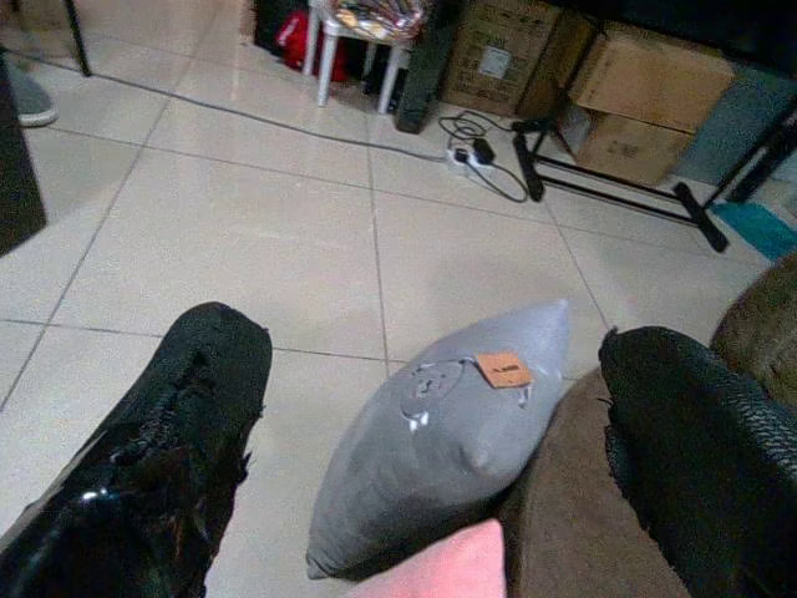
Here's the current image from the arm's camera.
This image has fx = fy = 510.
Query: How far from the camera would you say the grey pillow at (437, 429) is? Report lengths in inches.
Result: 17.5 inches
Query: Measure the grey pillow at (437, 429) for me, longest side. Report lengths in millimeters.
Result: 469 millimeters
